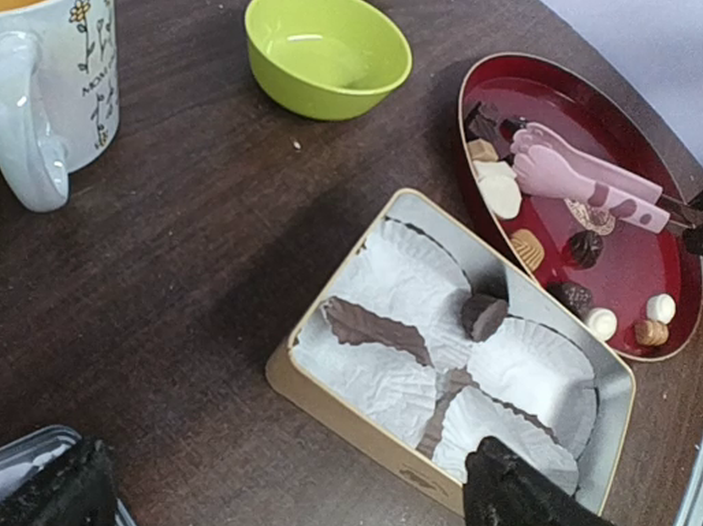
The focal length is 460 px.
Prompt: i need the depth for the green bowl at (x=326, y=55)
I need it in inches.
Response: 12.8 inches.

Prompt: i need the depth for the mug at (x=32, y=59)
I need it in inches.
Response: 5.8 inches.

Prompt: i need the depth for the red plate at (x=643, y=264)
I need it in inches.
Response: 12.8 inches.

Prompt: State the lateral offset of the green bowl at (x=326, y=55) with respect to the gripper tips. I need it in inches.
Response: Right by 1.0 inches.

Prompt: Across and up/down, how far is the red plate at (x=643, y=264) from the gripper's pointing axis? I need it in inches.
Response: Right by 12.4 inches, down by 3.0 inches.

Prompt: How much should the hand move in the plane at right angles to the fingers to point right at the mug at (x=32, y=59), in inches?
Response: Left by 3.8 inches, up by 3.3 inches.

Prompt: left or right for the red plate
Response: Right.

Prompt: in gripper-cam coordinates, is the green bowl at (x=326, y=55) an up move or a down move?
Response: Up.

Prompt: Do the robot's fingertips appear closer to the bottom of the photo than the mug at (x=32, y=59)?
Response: Yes.

